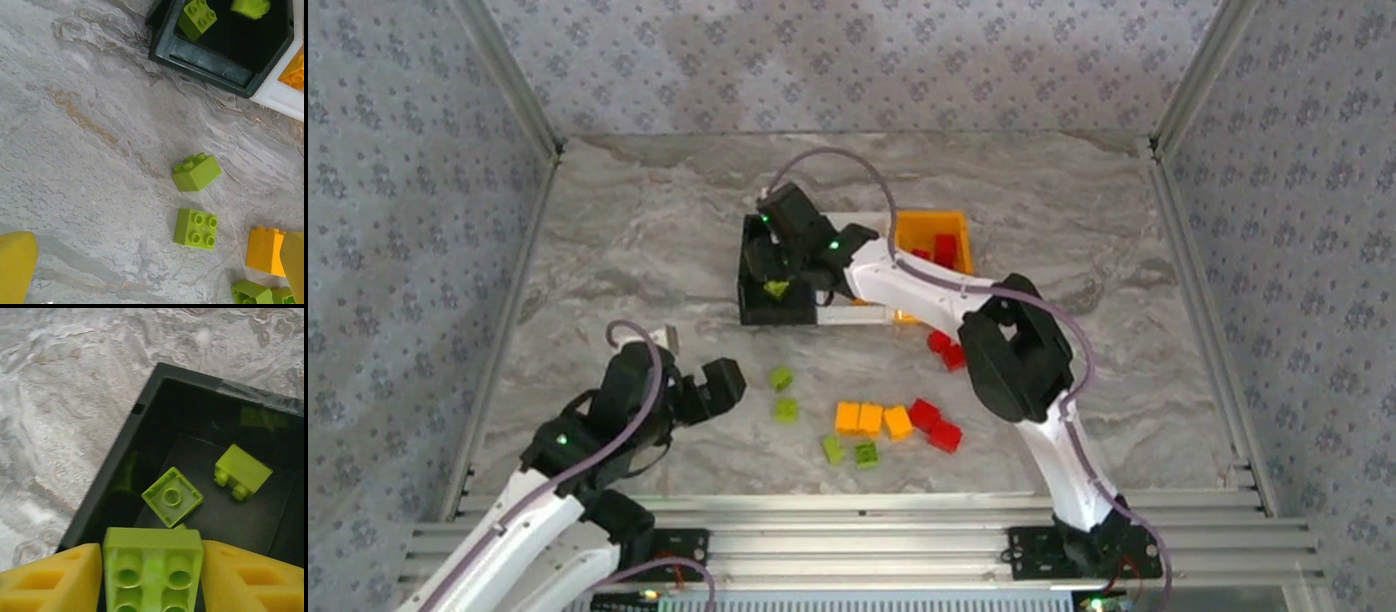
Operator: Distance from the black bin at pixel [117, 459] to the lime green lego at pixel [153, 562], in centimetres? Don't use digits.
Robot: seven centimetres
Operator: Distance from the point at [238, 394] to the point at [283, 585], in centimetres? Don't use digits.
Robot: ten centimetres
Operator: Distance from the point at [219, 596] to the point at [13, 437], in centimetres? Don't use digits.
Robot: twenty-six centimetres
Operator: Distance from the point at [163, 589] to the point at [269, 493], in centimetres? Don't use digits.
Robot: thirteen centimetres
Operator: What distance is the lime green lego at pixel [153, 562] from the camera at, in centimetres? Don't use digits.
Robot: eight centimetres
